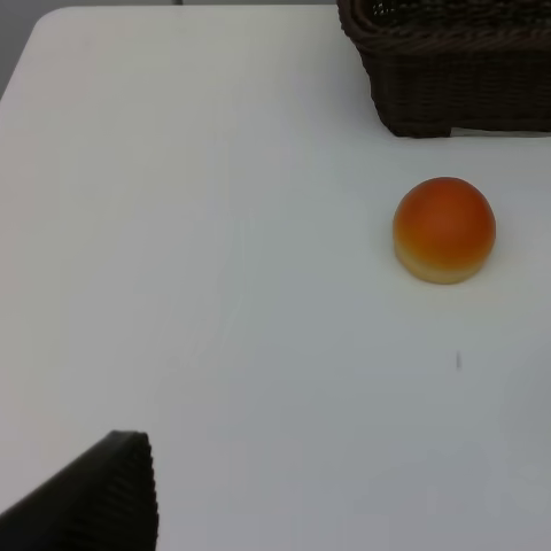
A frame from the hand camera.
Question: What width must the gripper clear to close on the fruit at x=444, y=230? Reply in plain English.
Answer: Roughly 64 millimeters.

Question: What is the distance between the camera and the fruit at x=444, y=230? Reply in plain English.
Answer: Roughly 424 millimeters from the viewpoint.

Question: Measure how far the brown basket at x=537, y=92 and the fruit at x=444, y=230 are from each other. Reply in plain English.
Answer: Straight line: 135 millimeters.

